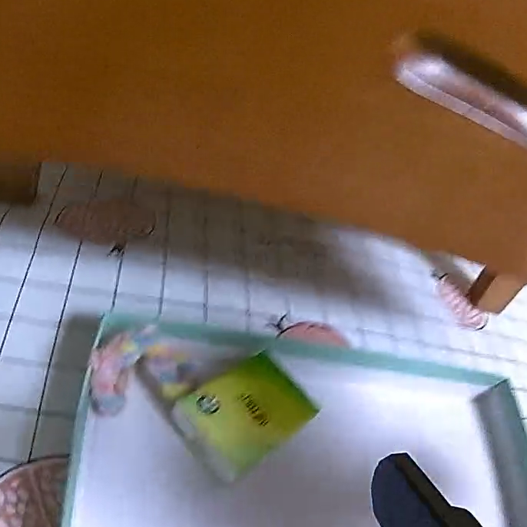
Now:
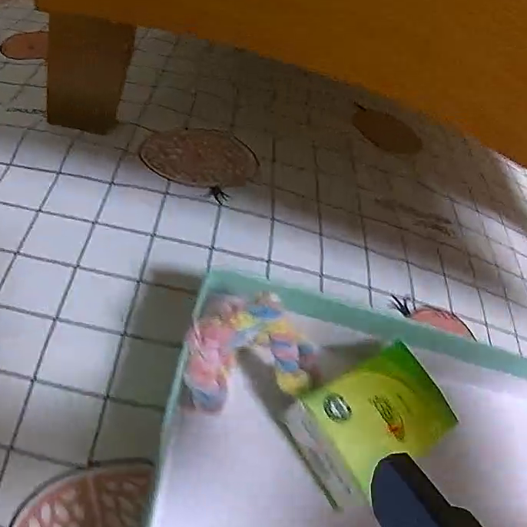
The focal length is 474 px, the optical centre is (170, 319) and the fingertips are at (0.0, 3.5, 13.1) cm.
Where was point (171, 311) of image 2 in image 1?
[82, 345]
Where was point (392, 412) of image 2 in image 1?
[256, 404]
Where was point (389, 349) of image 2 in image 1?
[254, 359]
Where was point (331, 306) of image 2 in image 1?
[206, 331]
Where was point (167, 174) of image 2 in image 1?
[79, 236]
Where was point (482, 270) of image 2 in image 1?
[361, 285]
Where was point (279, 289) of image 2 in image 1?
[161, 321]
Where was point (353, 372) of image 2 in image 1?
[222, 377]
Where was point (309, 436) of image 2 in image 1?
[191, 427]
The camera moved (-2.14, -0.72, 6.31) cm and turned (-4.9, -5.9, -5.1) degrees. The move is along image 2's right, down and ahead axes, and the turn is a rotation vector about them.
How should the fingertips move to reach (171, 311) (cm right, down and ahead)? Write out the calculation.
Same point in image 1: (82, 345)
Lens distortion: small
Without the rotation = (82, 345) rotated by (4.9, 5.9, 5.1) degrees = (132, 299)
Disparity in x = 132 - 171 = -39 px
Pixels from centre = 132 - 170 = -38 px
Depth = (focal length × move right - pixels from centre × move ahead) / disparity = (474 × (-2.14) - (-38) × 6.31) / (-39) = (-1014.36 - (-239.78)) / (-39) = -774.58 / (-39) = 19.9 cm
Right of the camera = (x - centre x) × depth / focal length = (171 - 170) × 19.9 / 474 = 0.0 cm
Down from the camera = (y - centre y) × depth / focal length = (311 - 319) × 19.9 / 474 = -0.3 cm
From the fingertips = (right, down, depth) - fingertips = (0.0, -0.3, 19.9) - (0.0, 3.5, 13.1) = (0.0, -3.8, 6.8) cm
Between the fingers? no
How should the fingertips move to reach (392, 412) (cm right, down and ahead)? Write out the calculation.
Same point in image 1: (256, 404)
Lens distortion: too large to triangulate
Estimated depth ≈ 16.2 cm
Right of the camera ≈ 8.4 cm
Down from the camera ≈ 3.5 cm
From the fingertips = (right, down, depth) - fingertips = (8.4, 3.5, 16.2) - (0.0, 3.5, 13.1) = (8.4, 0.0, 3.1) cm
Between the fingers? no
